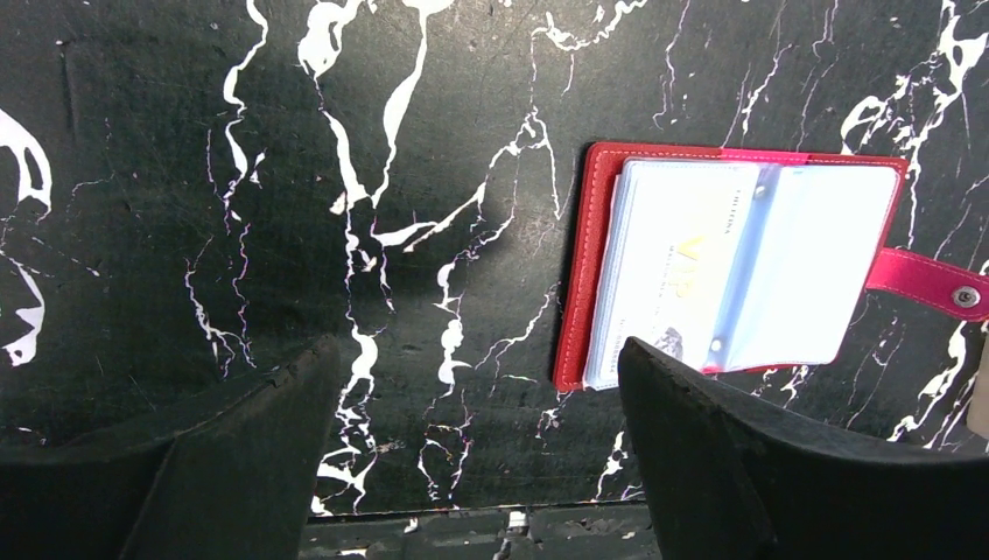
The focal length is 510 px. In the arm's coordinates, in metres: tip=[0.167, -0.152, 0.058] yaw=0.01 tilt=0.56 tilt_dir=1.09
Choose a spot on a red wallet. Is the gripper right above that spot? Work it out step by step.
Red wallet: at (939, 285)
Spot straight below the gripper: (444, 289)
Error right in the image ≈ 0.229 m
Error up in the image ≈ -0.015 m
Image right, in the arm's axes = (cos(yaw), sin(yaw)) = (cos(0.01), sin(0.01)) = (1.000, 0.010)
Image up, in the arm's axes = (-sin(yaw), cos(yaw)) = (-0.010, 1.000)
Move = error right · image right + error up · image up = 0.229 · (1.000, 0.010) + (-0.015) · (-0.010, 1.000) = (0.229, -0.013) m
Goal = tip + move = (0.167, -0.152) + (0.229, -0.013) = (0.396, -0.165) m
Length of the move = √(0.229² + (-0.013)²) = 0.229 m
Lined up (within 0.02 m)? 0.229 ≥ 0.02, so no
